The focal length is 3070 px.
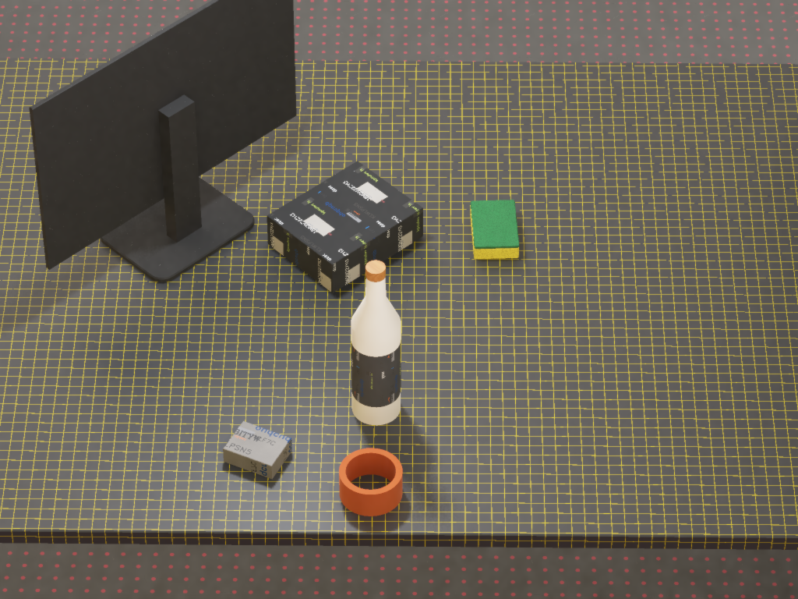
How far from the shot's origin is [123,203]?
494.5 centimetres

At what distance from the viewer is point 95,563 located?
567.5 centimetres

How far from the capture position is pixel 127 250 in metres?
5.044

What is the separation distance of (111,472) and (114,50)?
7.279ft

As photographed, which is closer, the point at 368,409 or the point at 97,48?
the point at 368,409

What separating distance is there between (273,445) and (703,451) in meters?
0.661

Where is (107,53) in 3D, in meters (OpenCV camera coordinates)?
(-0.639, -0.540, 6.748)

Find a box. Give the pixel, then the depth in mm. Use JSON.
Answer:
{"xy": [344, 226], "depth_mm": 5006}

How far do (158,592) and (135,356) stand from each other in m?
0.868

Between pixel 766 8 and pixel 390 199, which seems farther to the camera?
pixel 766 8

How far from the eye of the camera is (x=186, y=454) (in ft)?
15.506

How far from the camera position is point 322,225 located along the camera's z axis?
16.433 ft

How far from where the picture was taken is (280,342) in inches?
193.09

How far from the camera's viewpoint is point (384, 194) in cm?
506.3

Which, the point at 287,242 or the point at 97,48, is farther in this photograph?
the point at 97,48

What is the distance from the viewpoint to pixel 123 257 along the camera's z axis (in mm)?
5040

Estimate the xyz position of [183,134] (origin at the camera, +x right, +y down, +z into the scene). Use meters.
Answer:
(-0.345, -0.264, 4.922)

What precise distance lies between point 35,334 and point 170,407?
0.276 metres
